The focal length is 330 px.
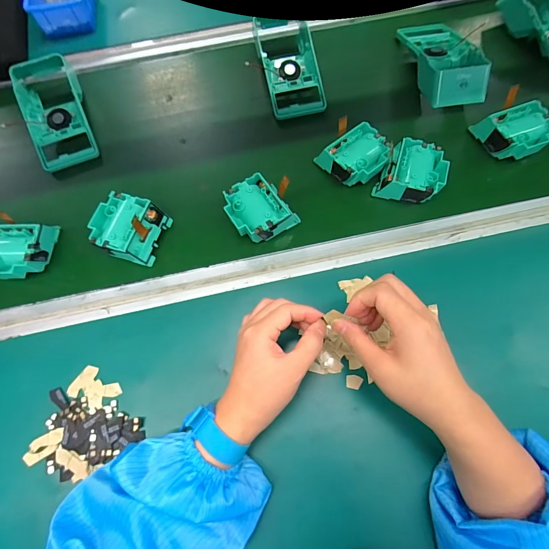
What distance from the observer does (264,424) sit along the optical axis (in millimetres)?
295

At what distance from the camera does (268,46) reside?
1.799ft

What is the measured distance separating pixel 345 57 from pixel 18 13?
1.910 feet

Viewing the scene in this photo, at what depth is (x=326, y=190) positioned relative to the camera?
46.1 centimetres

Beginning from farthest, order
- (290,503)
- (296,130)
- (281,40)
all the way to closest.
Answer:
1. (281,40)
2. (296,130)
3. (290,503)

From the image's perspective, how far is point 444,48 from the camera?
518 millimetres

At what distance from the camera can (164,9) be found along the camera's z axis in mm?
646

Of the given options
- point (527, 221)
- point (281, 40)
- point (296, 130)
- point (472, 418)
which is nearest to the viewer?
point (472, 418)

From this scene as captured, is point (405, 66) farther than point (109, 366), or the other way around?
point (405, 66)

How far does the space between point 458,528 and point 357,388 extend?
0.450 feet

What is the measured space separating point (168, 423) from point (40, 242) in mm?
270

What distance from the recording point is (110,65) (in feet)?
1.846

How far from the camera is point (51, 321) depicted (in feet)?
1.311

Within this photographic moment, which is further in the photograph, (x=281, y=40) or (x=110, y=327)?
(x=281, y=40)

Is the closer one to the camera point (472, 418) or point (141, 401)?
point (472, 418)

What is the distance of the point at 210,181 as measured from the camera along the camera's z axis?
47.2 cm

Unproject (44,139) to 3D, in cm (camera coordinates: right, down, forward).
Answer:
(-34.3, -20.1, 49.3)

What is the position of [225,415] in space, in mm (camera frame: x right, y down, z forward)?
(-43, 125, 293)

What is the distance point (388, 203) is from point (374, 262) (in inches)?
3.65

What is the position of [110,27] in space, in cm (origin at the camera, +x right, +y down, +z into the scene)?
(-30.9, -46.5, 62.2)

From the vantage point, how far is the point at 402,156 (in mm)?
425

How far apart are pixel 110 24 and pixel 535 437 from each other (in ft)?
2.901

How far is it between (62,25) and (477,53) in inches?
26.77
